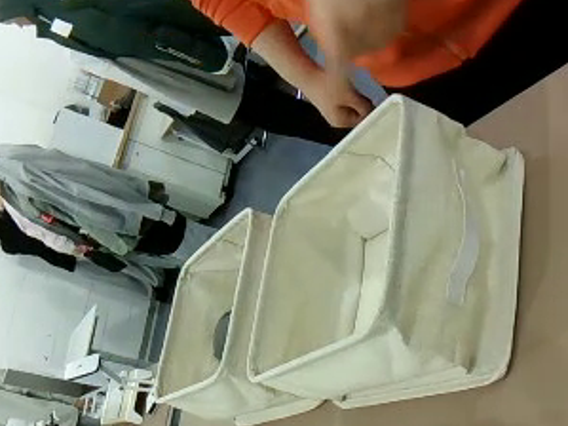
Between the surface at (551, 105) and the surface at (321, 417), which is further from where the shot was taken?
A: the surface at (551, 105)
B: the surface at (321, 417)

B

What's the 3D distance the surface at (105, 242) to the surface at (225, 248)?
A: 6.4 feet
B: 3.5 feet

A

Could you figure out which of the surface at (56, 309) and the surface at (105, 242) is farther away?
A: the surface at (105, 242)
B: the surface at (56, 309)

B

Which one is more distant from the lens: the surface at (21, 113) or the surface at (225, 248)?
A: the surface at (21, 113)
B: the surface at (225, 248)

A

